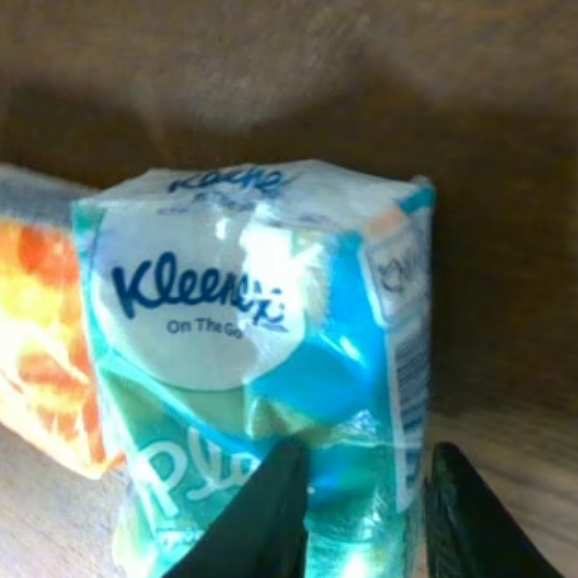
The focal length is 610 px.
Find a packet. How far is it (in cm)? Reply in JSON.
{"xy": [255, 287], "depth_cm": 8.0}
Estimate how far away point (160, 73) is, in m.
0.12
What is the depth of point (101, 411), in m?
0.10
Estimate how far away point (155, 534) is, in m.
0.09
